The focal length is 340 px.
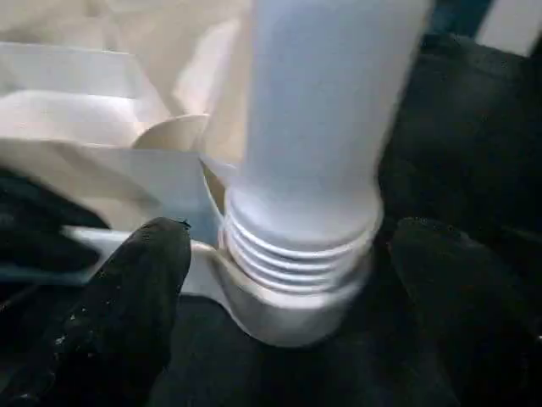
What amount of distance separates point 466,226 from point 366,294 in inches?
3.34

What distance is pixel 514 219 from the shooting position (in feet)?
0.672

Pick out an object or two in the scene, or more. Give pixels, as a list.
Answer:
- socket (279, 310)

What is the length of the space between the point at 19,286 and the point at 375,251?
171 millimetres

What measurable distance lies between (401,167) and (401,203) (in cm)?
4.2

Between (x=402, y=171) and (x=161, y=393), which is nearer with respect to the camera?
(x=161, y=393)

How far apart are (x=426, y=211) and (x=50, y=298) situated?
20.5 cm

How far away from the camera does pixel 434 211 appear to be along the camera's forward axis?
0.670 ft

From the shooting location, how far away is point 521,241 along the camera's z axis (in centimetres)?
18.9

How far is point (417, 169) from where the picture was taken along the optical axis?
23.7 centimetres

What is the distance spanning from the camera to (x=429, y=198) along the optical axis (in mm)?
214

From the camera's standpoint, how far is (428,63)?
419mm

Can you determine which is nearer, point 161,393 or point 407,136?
point 161,393

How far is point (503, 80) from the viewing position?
0.398 m

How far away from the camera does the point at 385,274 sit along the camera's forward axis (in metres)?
0.165

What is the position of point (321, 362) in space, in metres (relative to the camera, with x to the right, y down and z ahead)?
(0.020, 0.063, 0.132)

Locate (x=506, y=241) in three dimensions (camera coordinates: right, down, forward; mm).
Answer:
(134, 20, 186)
